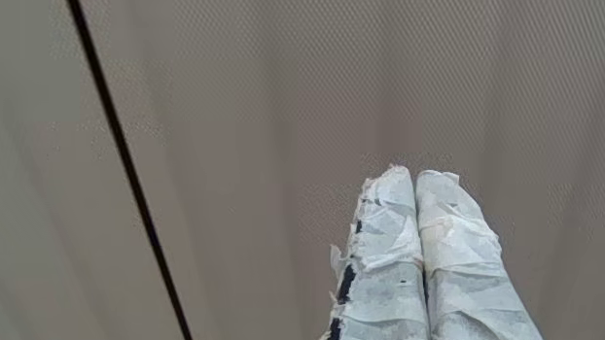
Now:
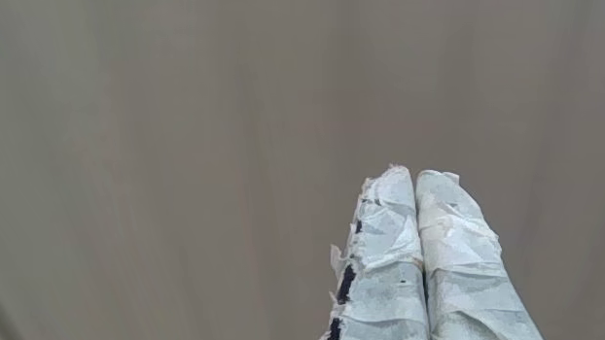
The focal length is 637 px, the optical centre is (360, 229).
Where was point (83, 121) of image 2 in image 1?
[334, 125]
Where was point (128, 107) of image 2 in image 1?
[384, 111]
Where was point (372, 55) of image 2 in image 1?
out of view
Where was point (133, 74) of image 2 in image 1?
[399, 77]
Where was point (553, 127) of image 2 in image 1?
out of view
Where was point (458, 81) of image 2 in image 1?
out of view
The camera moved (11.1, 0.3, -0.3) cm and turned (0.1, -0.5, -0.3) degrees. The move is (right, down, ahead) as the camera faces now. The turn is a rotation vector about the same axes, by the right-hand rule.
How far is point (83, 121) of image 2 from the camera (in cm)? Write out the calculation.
In image 1: (334, 125)
Lens distortion: small
With the camera's turn undone = (334, 125) rotated by (-0.1, 0.5, 0.3) degrees = (340, 126)
Parallax in x = 340 - 83 = 257 px
Pixels from centre = 340 - 360 = -20 px
Depth = (focal length * move right - pixels from centre * move ahead) / parallax = (637 * 11.1 - (-20) * (-0.3)) / 257 = (7070.7 - 6) / 257 = 7064.7 / 257 = 27.5 cm
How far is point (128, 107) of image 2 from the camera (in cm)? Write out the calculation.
In image 1: (384, 111)
Lens distortion: small
With the camera's turn undone = (384, 111) rotated by (-0.1, 0.5, 0.3) degrees = (390, 112)
Parallax in x = 390 - 128 = 262 px
Pixels from centre = 390 - 360 = 30 px
Depth = (focal length * move right - pixels from centre * move ahead) / parallax = (637 * 11.1 - 30 * (-0.3)) / 262 = (7070.7 - (-9)) / 262 = 7079.7 / 262 = 27.0 cm
